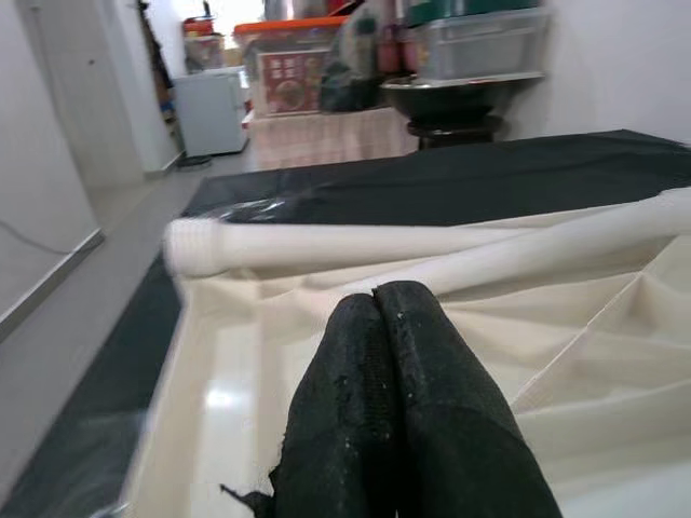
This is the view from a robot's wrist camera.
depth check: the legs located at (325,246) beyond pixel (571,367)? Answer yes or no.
Yes
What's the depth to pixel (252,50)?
52.5 inches
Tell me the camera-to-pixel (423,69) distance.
45.0 inches
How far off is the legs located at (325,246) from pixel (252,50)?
46.8 inches
